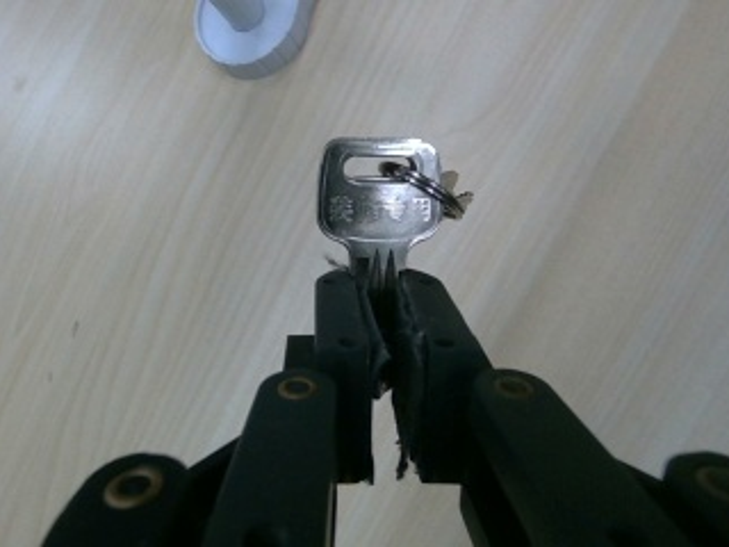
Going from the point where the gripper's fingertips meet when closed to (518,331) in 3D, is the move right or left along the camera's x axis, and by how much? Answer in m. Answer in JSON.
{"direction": "right", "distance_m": 0.064}

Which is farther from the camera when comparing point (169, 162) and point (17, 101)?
point (17, 101)

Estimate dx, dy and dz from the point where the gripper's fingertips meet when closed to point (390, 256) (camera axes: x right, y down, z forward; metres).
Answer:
(0.003, -0.010, 0.003)

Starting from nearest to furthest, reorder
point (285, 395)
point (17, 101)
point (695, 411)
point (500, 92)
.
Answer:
point (285, 395) < point (695, 411) < point (500, 92) < point (17, 101)

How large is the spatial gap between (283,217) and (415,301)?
0.169 metres

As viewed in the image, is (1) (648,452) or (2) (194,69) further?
(2) (194,69)

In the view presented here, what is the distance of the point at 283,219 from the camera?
252 mm

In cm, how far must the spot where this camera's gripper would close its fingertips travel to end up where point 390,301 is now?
0.6

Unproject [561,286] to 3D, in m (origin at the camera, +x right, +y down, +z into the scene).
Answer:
(0.086, 0.006, 0.221)

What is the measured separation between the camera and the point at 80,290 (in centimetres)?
27.6

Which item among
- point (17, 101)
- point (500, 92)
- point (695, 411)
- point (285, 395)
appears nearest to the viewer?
point (285, 395)

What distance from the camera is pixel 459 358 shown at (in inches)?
3.08

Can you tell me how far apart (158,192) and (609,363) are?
241 mm

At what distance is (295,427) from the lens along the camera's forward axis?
63 millimetres

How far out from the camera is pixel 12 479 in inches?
10.87

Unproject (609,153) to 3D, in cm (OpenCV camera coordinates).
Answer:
(10.6, -5.2, 22.1)

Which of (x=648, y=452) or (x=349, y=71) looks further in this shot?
(x=349, y=71)

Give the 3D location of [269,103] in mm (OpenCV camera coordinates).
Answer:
(-51, -90, 260)

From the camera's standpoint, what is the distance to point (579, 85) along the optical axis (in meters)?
0.226

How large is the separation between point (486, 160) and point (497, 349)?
87mm

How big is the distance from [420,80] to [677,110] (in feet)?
0.366

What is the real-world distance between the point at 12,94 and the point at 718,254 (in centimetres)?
39.6

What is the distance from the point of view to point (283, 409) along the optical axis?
2.63 inches

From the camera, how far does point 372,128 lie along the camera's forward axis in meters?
0.246

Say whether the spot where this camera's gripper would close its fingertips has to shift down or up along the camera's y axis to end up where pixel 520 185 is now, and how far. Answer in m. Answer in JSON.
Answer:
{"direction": "up", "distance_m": 0.046}

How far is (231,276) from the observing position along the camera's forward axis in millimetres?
256

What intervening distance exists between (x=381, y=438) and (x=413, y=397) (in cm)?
15.8
